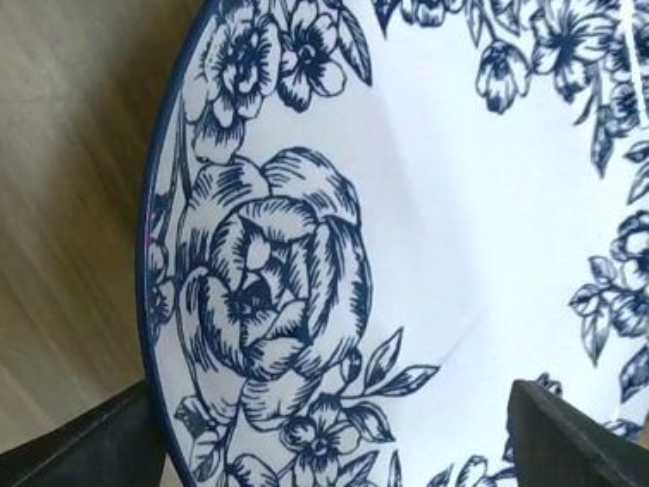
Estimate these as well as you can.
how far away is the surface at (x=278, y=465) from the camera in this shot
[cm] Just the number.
16.5

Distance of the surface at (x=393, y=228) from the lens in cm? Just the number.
19.1

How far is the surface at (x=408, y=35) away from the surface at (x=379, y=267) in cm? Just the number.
6.2

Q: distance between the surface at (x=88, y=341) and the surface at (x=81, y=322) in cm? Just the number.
0.6

